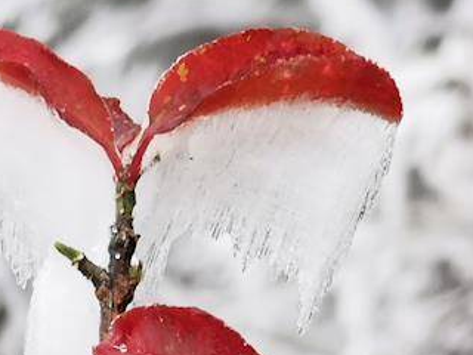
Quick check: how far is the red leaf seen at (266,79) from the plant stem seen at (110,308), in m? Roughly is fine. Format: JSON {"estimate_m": 0.05}
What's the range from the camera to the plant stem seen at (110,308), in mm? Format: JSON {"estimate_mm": 248}
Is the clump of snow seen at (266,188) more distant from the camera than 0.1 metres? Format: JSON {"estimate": true}
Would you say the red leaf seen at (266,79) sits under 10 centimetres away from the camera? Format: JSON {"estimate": false}
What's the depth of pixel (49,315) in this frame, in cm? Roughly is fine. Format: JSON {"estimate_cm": 27}
